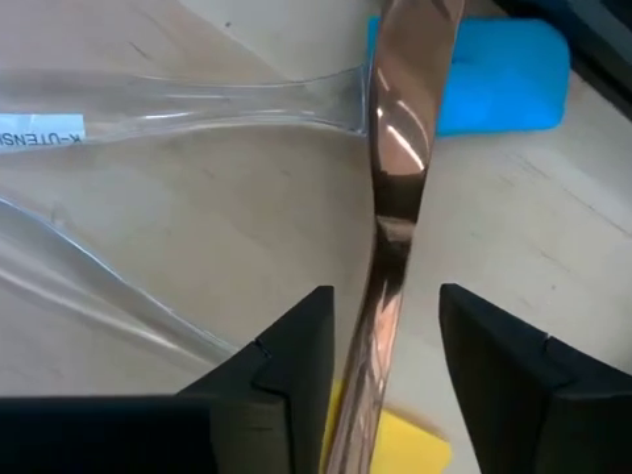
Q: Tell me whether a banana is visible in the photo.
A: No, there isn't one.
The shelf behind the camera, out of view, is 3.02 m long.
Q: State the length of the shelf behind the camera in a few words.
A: 3.02 m
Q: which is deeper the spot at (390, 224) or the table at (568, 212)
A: It's the table.
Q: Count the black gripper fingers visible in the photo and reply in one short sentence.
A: There are two black gripper fingers.
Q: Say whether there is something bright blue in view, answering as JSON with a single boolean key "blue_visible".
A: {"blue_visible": true}
